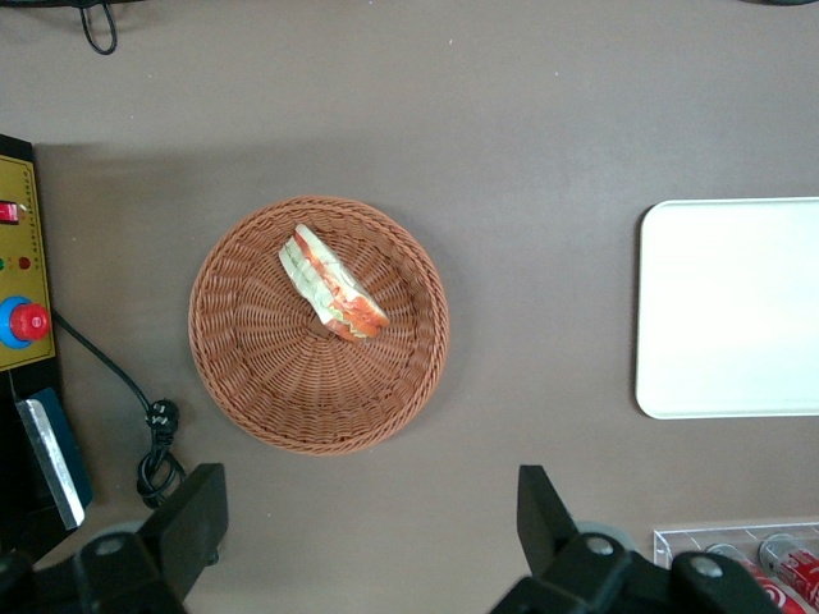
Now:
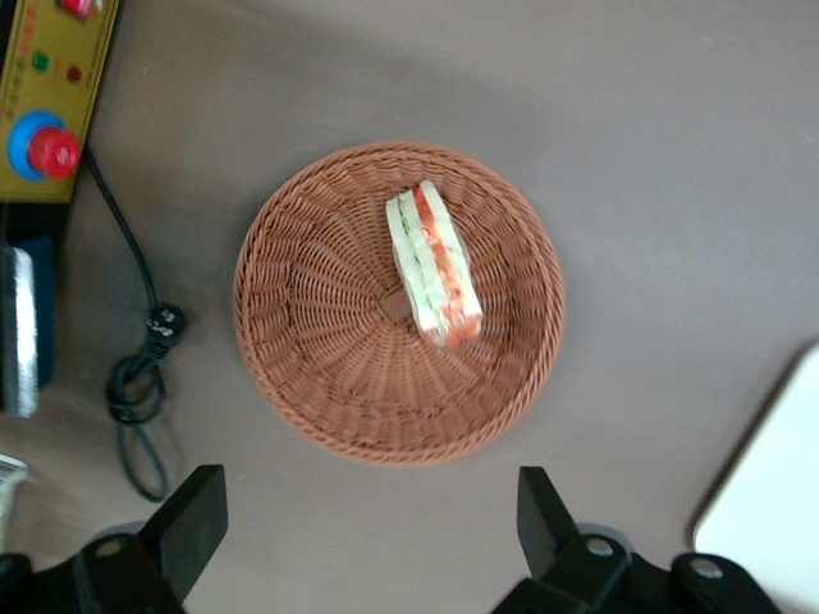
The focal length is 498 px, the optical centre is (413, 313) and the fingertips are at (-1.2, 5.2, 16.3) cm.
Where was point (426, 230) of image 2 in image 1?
[307, 258]
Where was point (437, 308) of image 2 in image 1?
[328, 306]
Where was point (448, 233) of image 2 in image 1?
[322, 252]
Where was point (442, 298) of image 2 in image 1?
[329, 297]
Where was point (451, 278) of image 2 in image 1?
[331, 281]
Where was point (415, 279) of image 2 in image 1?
[308, 293]
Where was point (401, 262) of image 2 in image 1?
[298, 288]
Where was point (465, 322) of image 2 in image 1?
[352, 307]
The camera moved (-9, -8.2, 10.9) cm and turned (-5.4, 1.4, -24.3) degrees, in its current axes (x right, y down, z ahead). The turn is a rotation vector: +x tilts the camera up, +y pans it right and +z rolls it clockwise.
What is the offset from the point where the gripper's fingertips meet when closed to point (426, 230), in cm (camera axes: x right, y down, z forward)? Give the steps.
In image 1: (307, 258)
Lens distortion: small
Corrected for the turn = (307, 258) rotated by (5.4, -1.4, 24.3) degrees = (335, 168)
Disparity in x = 335 − 426 = -91 px
Pixels from centre = 335 − 413 = -78 px
Depth = (focal length × move right − pixels from centre × move ahead) / disparity = (498 × (-9) − (-78) × 10.9) / (-91) = (-4482 − (-850.2)) / (-91) = -3631.8 / (-91) = 39.9 cm
Right of the camera = (x − centre x) × depth / focal length = (426 − 413) × 39.9 / 498 = 1.0 cm
Down from the camera = (y − centre y) × depth / focal length = (230 − 313) × 39.9 / 498 = -6.6 cm
Offset = (right, down, depth) − fingertips = (1.0, -6.6, 39.9) − (-1.2, 5.2, 16.3) = (2.2, -11.8, 23.6) cm
Between the fingers? no
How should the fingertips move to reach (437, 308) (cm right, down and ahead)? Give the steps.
In image 1: (328, 306)
Lens distortion: small
Corrected for the turn = (328, 306) rotated by (5.4, -1.4, 24.3) degrees = (335, 223)
Disparity in x = 335 − 437 = -102 px
Pixels from centre = 335 − 413 = -78 px
Depth = (focal length × move right − pixels from centre × move ahead) / disparity = (498 × (-9) − (-78) × 10.9) / (-102) = (-4482 − (-850.2)) / (-102) = -3631.8 / (-102) = 35.6 cm
Right of the camera = (x − centre x) × depth / focal length = (437 − 413) × 35.6 / 498 = 1.7 cm
Down from the camera = (y − centre y) × depth / focal length = (308 − 313) × 35.6 / 498 = -0.4 cm
Offset = (right, down, depth) − fingertips = (1.7, -0.4, 35.6) − (-1.2, 5.2, 16.3) = (2.9, -5.6, 19.3) cm
Between the fingers? no
